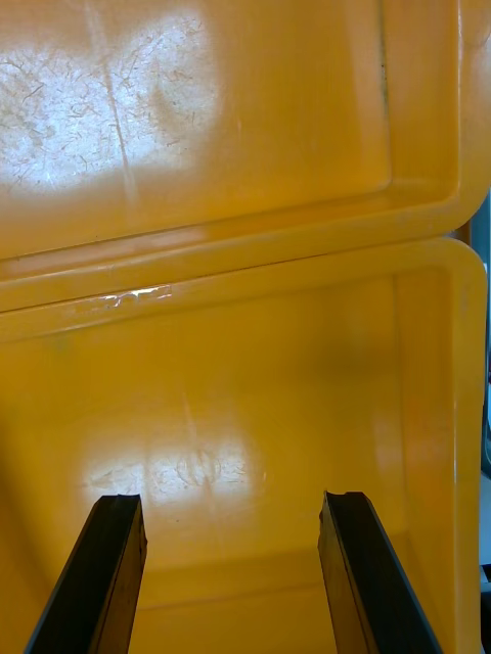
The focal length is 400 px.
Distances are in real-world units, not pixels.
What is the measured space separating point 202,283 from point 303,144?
108 millimetres

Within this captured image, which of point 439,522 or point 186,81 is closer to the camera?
point 186,81

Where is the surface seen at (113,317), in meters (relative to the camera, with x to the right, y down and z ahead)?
(-0.059, 0.000, 0.194)

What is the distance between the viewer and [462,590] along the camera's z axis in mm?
248

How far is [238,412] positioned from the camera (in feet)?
0.928

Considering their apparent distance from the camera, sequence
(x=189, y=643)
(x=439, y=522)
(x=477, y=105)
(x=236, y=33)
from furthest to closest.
(x=189, y=643) → (x=439, y=522) → (x=236, y=33) → (x=477, y=105)

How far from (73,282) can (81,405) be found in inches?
4.87

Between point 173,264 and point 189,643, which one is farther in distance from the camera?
point 189,643

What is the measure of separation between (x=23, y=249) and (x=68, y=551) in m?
0.242

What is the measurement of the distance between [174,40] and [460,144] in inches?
6.14

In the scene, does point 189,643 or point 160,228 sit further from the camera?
point 189,643

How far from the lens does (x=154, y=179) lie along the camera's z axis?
0.236 meters

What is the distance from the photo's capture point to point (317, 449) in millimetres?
293

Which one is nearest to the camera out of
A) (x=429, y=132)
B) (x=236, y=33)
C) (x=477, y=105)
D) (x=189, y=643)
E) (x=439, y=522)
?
(x=477, y=105)

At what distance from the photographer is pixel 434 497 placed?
254 mm

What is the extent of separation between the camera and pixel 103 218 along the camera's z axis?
24.2 centimetres

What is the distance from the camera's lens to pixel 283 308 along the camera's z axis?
260 mm

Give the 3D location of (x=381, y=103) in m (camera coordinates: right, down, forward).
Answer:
(0.082, -0.120, 0.224)

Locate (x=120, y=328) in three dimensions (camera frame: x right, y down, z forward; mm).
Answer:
(-76, 7, 263)

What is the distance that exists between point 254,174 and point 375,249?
0.091m

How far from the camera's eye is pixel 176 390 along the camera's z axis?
27.7 cm

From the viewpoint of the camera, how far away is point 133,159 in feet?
0.762

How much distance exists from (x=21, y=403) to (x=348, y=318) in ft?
0.758
